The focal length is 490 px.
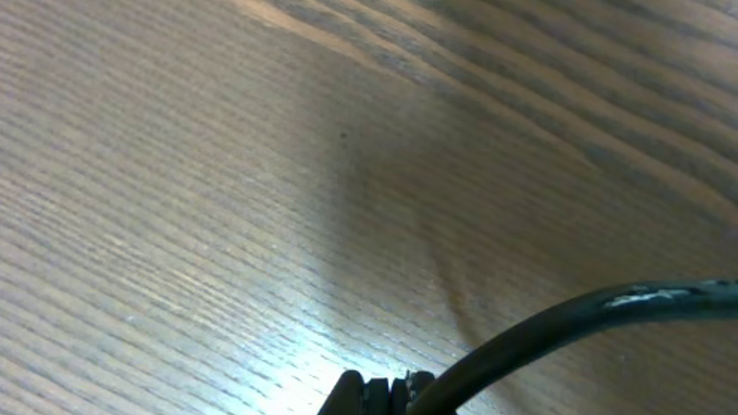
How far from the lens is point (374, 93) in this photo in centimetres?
17.1

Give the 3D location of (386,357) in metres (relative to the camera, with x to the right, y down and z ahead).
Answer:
(0.006, 0.052, 0.164)

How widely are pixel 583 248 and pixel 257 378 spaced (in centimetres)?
12.0

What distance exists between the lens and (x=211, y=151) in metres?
0.17

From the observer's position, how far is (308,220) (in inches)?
6.69

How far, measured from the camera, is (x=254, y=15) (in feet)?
0.58

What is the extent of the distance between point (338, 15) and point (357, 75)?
0.074 ft

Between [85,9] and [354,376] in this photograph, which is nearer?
[354,376]

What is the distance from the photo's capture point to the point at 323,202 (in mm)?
170

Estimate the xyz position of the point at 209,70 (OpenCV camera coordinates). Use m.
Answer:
(-0.056, -0.048, 0.177)

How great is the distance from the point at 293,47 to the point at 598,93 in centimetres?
10.7

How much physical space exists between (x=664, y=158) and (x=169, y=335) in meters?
0.18

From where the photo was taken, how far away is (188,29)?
178 mm

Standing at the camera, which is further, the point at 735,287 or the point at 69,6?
the point at 69,6

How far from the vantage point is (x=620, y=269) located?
0.16 m

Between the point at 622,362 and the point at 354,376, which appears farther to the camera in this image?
the point at 622,362

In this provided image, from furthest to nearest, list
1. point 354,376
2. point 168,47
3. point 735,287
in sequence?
point 168,47, point 735,287, point 354,376

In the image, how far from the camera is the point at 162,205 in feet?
0.57

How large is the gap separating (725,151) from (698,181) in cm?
1.4

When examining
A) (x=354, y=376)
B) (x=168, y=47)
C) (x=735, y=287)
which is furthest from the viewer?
(x=168, y=47)

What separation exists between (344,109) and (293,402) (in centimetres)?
10.3

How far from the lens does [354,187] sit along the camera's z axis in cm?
16.9

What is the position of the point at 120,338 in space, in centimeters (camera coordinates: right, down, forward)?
(-8.8, 4.6, 17.3)
